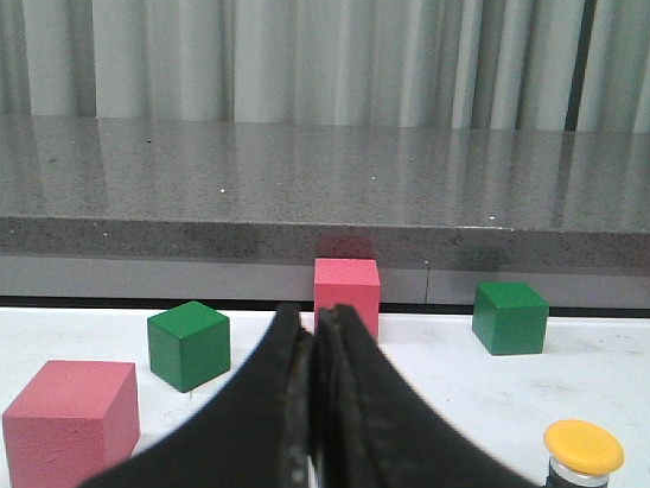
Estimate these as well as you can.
What's the distance to the spot at pixel (116, 374) from the camera position?
[a] 69.0 cm
[b] 38.2 cm
[c] 124.8 cm
b
Can you tell how far the spot at pixel (178, 230) is from the camera?
[a] 56.9 cm
[b] 455.0 cm
[c] 227.6 cm
[d] 113.8 cm
a
Is the distance from the camera to the spot at pixel (351, 335) smaller than the distance from the camera to the spot at pixel (572, 52)?
[a] Yes
[b] No
a
camera to the spot at pixel (413, 33) distance pls
[a] 160.1 cm
[b] 110.8 cm
b
